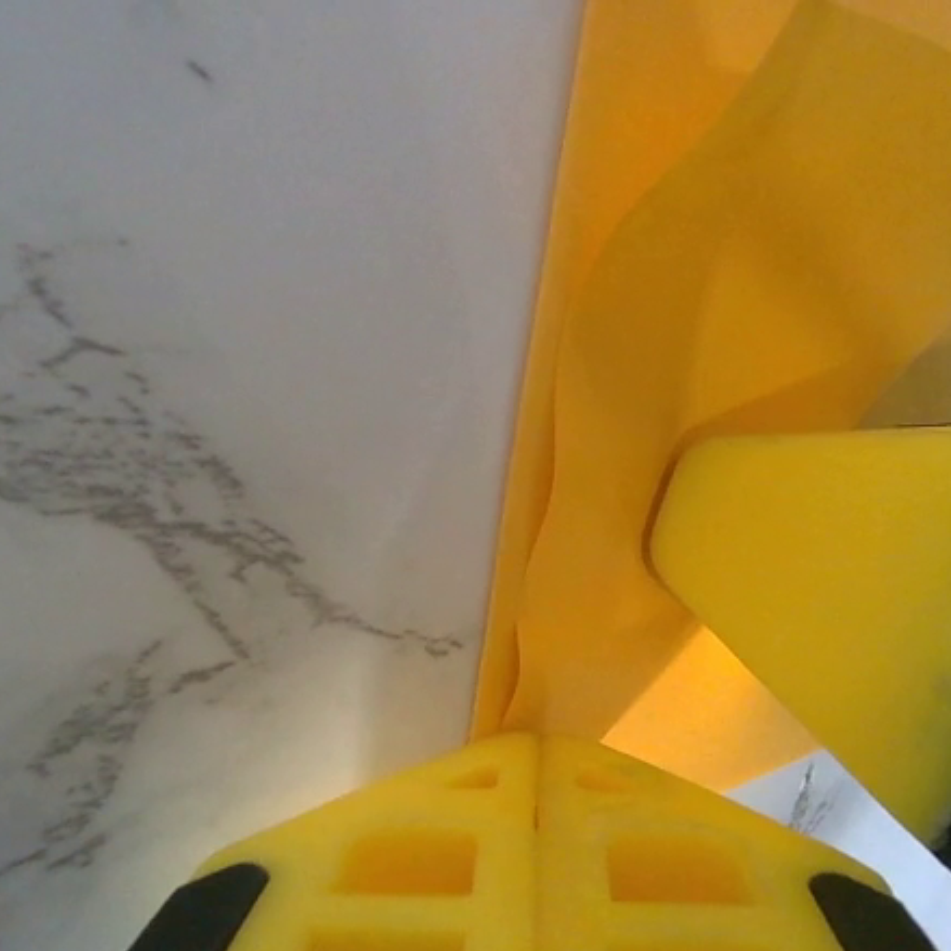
offset from gripper axis to the paper at 705,414	Right by 1.8 cm / up by 3.7 cm
the paper at 705,414 along-axis offset from the fingertips	1.7 cm
